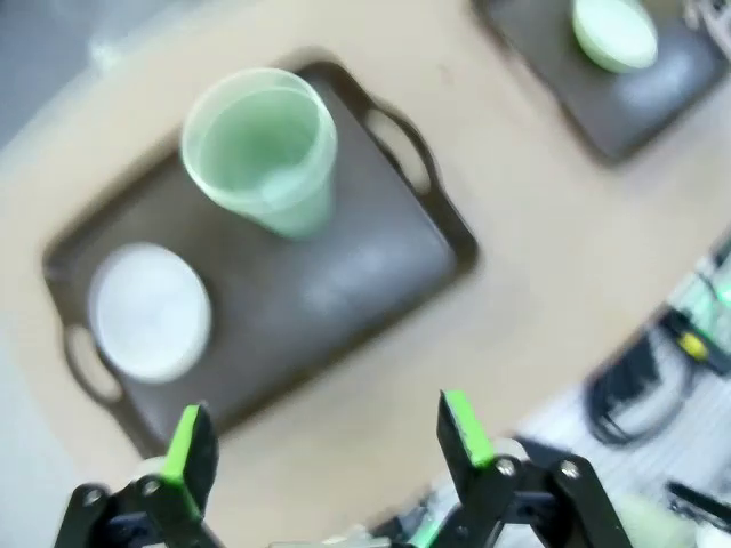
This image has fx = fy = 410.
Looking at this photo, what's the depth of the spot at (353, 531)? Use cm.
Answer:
Approximately 37.8 centimeters
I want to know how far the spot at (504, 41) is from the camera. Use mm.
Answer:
Approximately 404 millimeters
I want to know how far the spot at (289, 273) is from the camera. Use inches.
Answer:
Approximately 15.3 inches
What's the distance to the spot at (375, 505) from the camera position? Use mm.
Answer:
Approximately 380 millimeters
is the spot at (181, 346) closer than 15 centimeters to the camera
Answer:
No
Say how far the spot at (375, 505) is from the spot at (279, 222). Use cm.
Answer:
Approximately 29.2 centimeters
